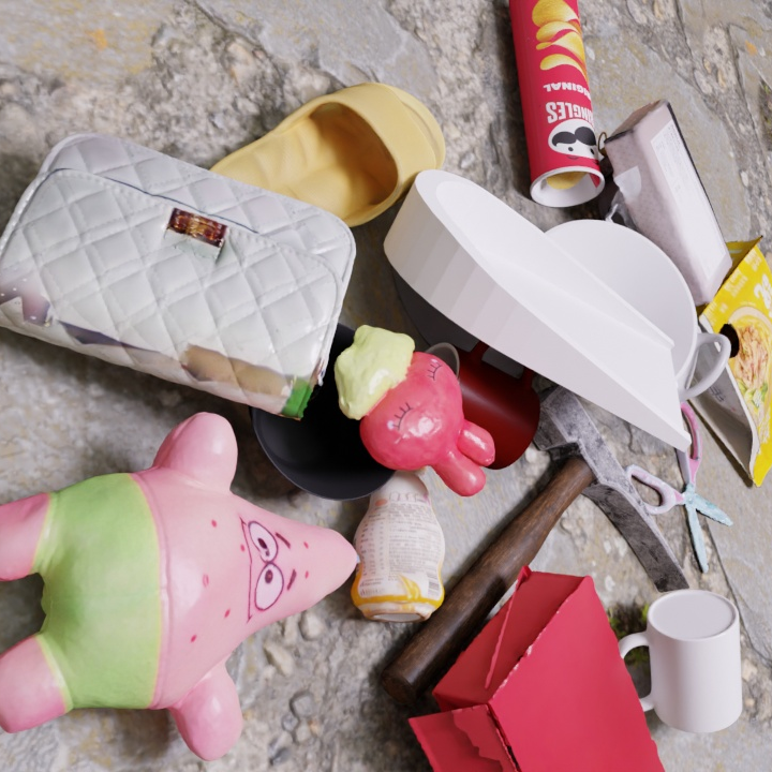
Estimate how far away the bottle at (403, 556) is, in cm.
67.8
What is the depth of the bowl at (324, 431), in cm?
66.5
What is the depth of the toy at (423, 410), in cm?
66.0
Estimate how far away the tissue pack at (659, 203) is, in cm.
93.5
